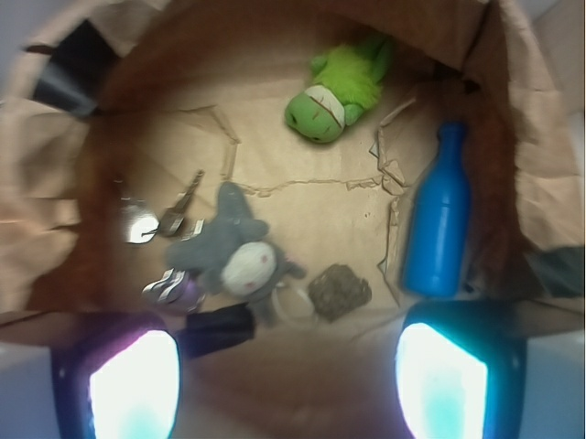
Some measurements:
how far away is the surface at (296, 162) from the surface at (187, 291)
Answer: 109 mm
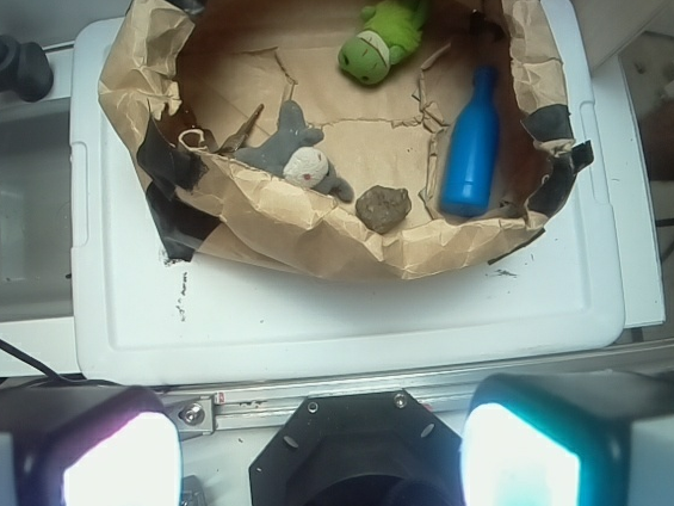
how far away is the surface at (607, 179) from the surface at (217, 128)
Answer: 295 mm
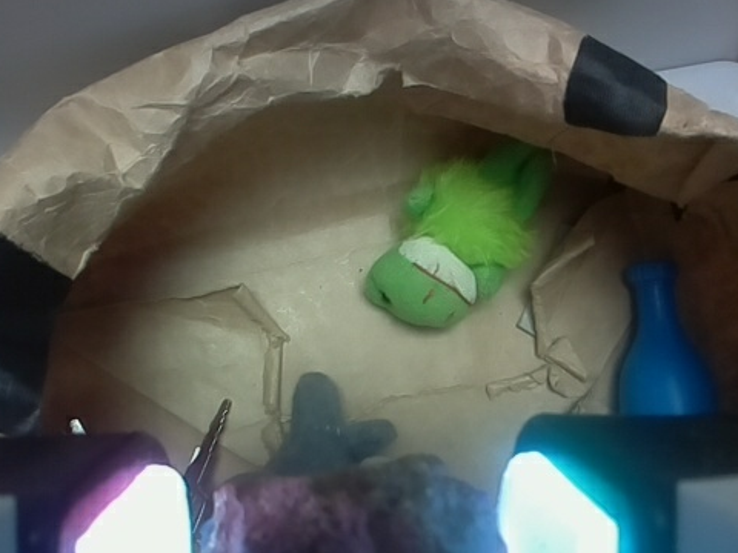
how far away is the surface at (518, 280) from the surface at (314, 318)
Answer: 78 mm
